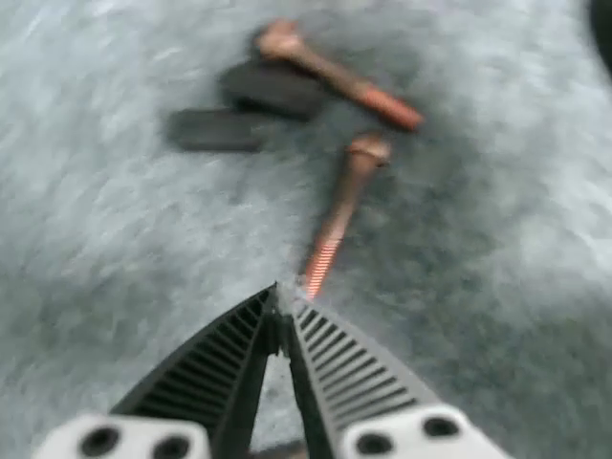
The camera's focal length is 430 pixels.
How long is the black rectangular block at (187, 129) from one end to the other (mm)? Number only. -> 42
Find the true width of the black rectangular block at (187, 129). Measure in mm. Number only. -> 18
